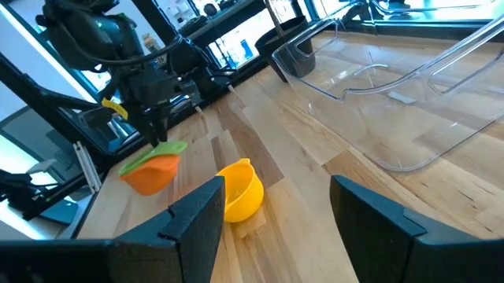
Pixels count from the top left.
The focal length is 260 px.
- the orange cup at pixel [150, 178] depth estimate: 39 centimetres
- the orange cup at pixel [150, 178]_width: 5 centimetres
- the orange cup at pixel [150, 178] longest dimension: 8 centimetres
